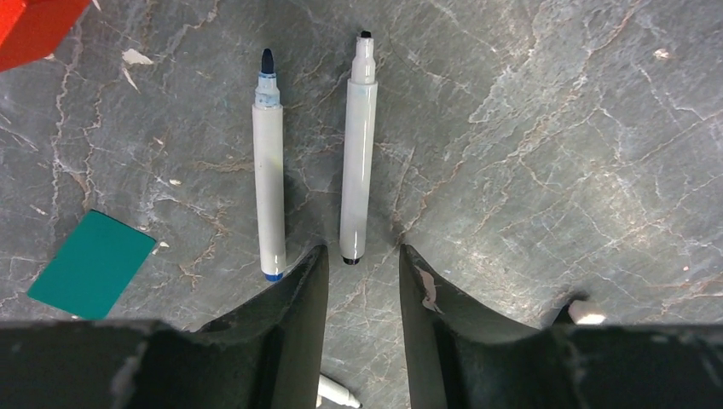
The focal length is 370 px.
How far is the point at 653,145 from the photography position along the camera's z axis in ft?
0.425

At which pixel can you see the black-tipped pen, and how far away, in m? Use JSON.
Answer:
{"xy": [358, 162], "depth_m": 0.121}

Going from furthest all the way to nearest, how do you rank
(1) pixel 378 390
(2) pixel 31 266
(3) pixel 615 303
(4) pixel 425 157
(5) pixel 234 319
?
1. (1) pixel 378 390
2. (3) pixel 615 303
3. (2) pixel 31 266
4. (4) pixel 425 157
5. (5) pixel 234 319

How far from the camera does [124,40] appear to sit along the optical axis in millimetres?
103

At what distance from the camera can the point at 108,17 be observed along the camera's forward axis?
100 mm

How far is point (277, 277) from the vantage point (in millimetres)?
145

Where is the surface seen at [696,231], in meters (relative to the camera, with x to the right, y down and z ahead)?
(0.139, 0.011, 0.154)

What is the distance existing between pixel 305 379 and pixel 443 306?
1.49 inches

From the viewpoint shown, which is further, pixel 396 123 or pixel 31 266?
pixel 31 266

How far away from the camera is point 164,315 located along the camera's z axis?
170 millimetres

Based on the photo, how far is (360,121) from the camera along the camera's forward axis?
11.3cm

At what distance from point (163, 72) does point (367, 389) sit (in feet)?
0.627

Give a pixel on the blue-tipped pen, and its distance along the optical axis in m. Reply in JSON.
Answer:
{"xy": [269, 169], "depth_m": 0.122}

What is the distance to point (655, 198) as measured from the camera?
0.143m

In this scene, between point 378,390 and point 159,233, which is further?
point 378,390

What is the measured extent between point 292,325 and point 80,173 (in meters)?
0.105

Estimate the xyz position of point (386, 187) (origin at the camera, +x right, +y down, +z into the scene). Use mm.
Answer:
(7, -6, 135)

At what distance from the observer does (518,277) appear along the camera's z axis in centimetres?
16.5

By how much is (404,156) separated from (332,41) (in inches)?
1.73
